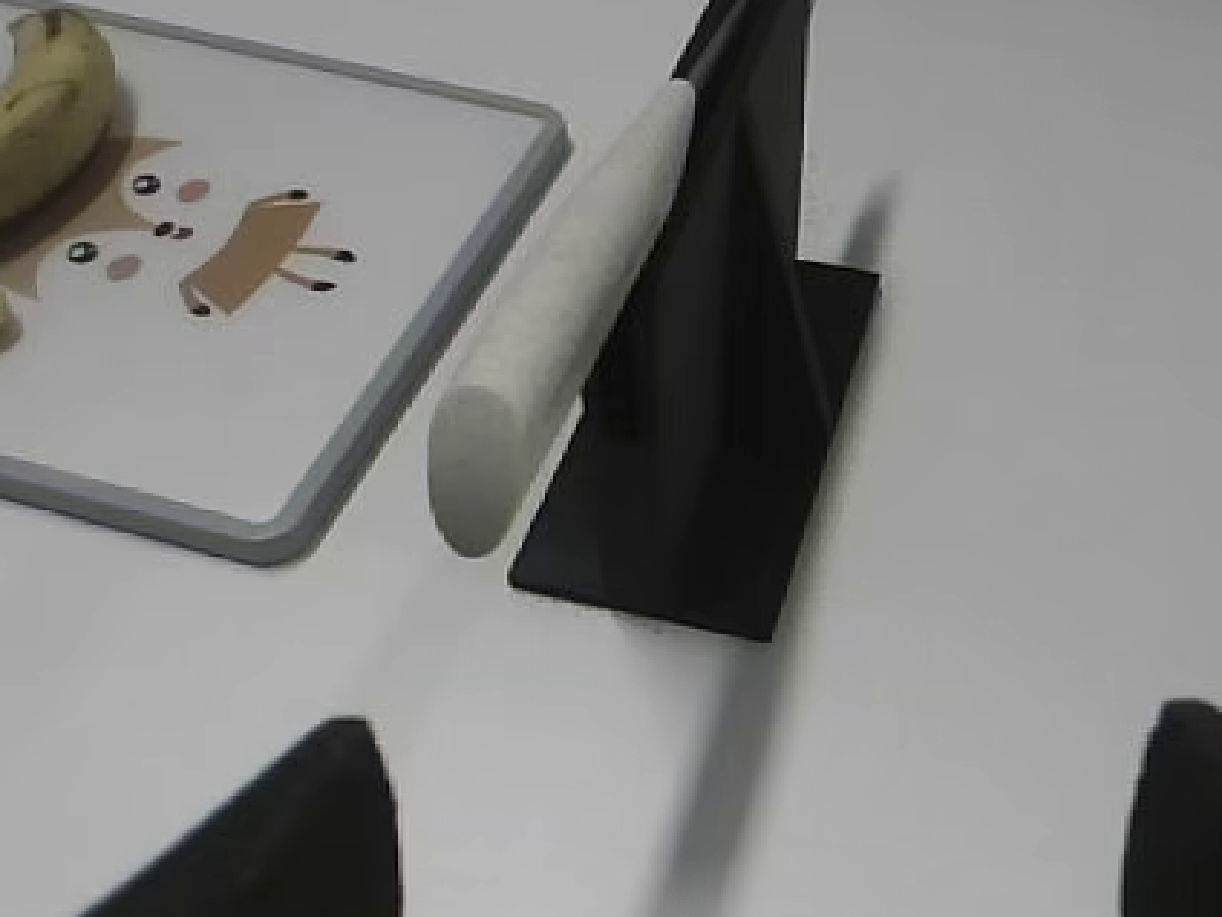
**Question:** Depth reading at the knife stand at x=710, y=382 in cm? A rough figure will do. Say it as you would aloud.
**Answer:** Thirty-nine centimetres

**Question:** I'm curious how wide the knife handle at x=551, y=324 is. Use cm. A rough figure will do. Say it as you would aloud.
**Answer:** Two centimetres

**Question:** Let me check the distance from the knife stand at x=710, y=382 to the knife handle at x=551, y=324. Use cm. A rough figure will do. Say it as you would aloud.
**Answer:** Twelve centimetres

